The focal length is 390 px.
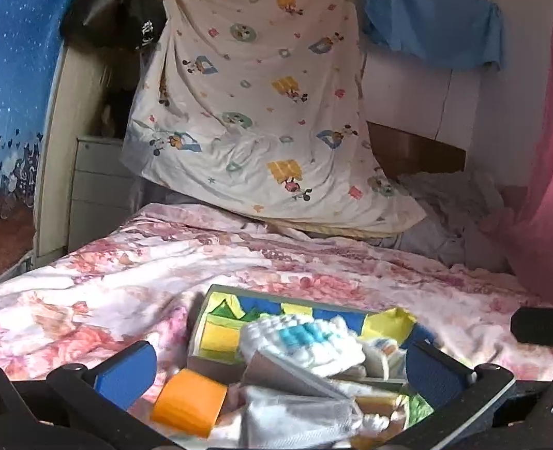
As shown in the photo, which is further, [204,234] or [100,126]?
[100,126]

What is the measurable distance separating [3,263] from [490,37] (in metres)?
2.612

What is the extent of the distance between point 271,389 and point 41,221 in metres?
1.466

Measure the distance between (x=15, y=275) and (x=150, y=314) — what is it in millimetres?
989

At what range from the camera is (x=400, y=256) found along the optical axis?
120.6 centimetres

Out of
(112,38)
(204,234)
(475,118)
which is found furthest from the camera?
(475,118)

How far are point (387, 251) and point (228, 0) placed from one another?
1.549 m

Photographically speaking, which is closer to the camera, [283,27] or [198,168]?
[198,168]

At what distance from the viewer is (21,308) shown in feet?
1.268

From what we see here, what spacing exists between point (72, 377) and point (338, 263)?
1001 millimetres

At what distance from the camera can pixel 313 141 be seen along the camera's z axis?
4.830ft

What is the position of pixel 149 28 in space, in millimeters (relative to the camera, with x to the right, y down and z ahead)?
(-568, -887, 1510)

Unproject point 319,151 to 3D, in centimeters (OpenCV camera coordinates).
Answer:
(16.1, -27.2, 142.1)

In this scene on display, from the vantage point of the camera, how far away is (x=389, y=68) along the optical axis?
6.662 ft

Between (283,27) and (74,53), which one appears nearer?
(74,53)

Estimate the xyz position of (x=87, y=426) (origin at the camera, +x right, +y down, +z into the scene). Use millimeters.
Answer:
(-39, 40, 65)

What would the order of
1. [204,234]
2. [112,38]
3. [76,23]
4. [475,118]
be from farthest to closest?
[475,118] > [112,38] > [76,23] > [204,234]

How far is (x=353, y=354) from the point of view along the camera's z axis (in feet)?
1.307

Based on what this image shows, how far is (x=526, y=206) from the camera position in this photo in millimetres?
1245

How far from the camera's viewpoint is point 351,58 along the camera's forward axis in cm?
177.0

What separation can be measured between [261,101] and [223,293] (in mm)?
1206

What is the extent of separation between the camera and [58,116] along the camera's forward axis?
53.98 inches

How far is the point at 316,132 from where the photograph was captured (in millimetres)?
1521
